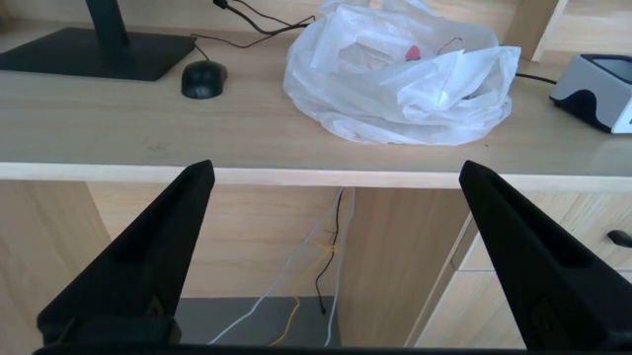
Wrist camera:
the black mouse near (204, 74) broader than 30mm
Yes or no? yes
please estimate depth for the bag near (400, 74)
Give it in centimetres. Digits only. 31
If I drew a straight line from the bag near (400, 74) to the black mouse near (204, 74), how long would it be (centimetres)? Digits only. 24
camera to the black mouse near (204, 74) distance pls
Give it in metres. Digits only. 0.41
